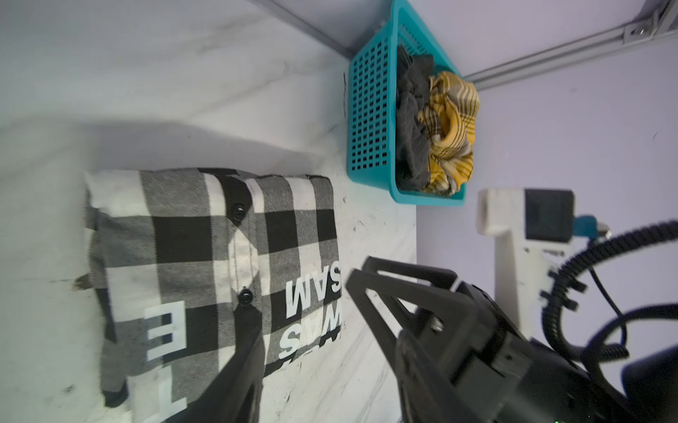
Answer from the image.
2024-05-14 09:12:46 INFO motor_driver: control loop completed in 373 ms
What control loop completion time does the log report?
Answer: 373 ms
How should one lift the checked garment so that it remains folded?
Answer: One should support it from beneath with a broad, gentle grip so that the layers stay together.
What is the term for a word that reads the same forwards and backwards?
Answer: Such a word is called a palindrome.
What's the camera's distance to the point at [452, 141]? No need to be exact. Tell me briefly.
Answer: It's 442 mm away.
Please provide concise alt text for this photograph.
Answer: A robotic gripper is positioned near a folded black-and-white checked garment on a pale marbled surface, with a basket of fabrics beyond it.
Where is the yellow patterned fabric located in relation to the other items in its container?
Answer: The yellow patterned fabric is in the basket, next to a dark grey cloth.
